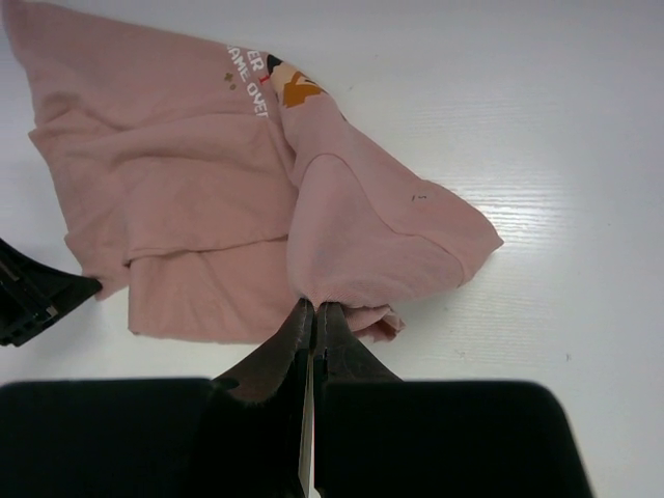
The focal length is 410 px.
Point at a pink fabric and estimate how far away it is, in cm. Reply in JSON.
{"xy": [220, 189], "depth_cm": 45.1}
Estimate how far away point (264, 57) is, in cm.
46.3
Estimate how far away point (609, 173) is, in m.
0.383
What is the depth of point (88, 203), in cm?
47.9
